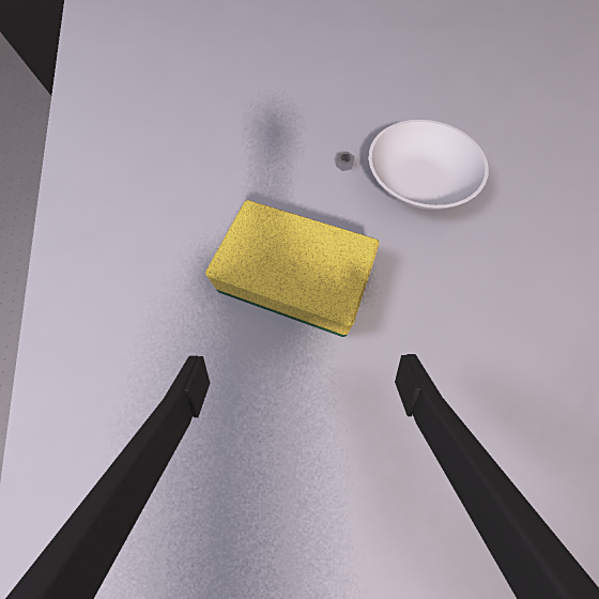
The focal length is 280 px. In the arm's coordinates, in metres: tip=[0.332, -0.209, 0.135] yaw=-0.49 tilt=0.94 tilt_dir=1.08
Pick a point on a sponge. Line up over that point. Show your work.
Sponge: at (294, 266)
Spot straight below the gripper: (302, 387)
Gap right in the picture ≈ -0.004 m
Gap up in the picture ≈ 0.082 m
Picture right, in the arm's axes = (cos(yaw), sin(yaw)) = (cos(-0.49), sin(-0.49)) = (0.882, -0.471)
Picture up, in the arm's axes = (-sin(yaw), cos(yaw)) = (0.471, 0.882)
Move = gap right × picture right + gap up × picture up = -0.004 × (0.882, -0.471) + 0.082 × (0.471, 0.882) = (0.035, 0.074) m
Target = tip + move = (0.332, -0.209) + (0.035, 0.074) = (0.367, -0.135) m
Length of the move = √(0.035² + 0.074²) = 0.082 m
Lined up already (within 0.02 m)? 0.082 ≥ 0.02, so no
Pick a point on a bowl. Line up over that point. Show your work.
Bowl: at (428, 164)
Spot straight below the gripper: (302, 387)
Gap right in the picture ≈ 0.129 m
Gap up in the picture ≈ 0.211 m
Picture right, in the arm's axes = (cos(yaw), sin(yaw)) = (cos(-0.49), sin(-0.49)) = (0.882, -0.471)
Picture up, in the arm's axes = (-sin(yaw), cos(yaw)) = (0.471, 0.882)
Move = gap right × picture right + gap up × picture up = 0.129 × (0.882, -0.471) + 0.211 × (0.471, 0.882) = (0.213, 0.125) m
Target = tip + move = (0.332, -0.209) + (0.213, 0.125) = (0.545, -0.084) m
Length of the move = √(0.213² + 0.125²) = 0.247 m
Lined up already (within 0.02 m)? 0.247 ≥ 0.02, so no
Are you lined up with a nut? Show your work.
Nut: at (344, 164)
Spot straight below the gripper: (302, 387)
Gap right in the picture ≈ 0.045 m
Gap up in the picture ≈ 0.209 m
Picture right, in the arm's axes = (cos(yaw), sin(yaw)) = (cos(-0.49), sin(-0.49)) = (0.882, -0.471)
Picture up, in the arm's axes = (-sin(yaw), cos(yaw)) = (0.471, 0.882)
Move = gap right × picture right + gap up × picture up = 0.045 × (0.882, -0.471) + 0.209 × (0.471, 0.882) = (0.138, 0.163) m
Target = tip + move = (0.332, -0.209) + (0.138, 0.163) = (0.470, -0.046) m
Length of the move = √(0.138² + 0.163²) = 0.214 m
Lined up (within 0.02 m)? 0.214 ≥ 0.02, so no
